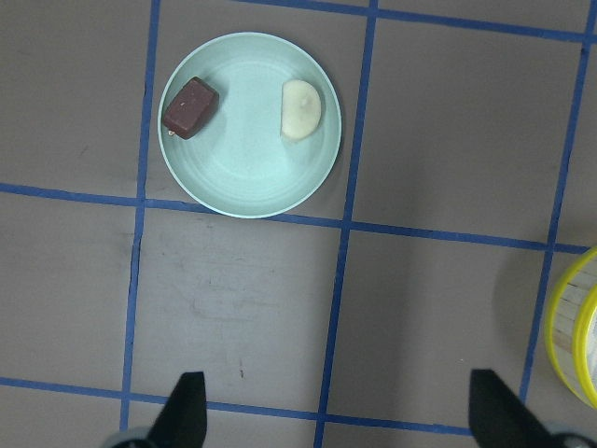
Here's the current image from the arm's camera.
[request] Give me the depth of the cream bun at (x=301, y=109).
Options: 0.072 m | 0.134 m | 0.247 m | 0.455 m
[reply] 0.455 m
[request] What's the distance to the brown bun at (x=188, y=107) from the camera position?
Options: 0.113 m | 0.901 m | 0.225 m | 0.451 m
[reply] 0.451 m
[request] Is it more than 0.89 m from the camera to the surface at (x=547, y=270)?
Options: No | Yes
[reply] No
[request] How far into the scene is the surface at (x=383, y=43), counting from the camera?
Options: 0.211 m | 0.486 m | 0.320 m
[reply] 0.486 m
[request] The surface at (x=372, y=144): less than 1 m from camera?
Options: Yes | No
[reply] Yes
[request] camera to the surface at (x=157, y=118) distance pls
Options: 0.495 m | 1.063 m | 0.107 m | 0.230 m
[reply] 0.495 m
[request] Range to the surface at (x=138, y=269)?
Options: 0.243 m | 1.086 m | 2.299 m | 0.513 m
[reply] 0.513 m
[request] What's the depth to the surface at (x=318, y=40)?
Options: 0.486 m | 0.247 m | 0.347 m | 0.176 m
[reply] 0.486 m
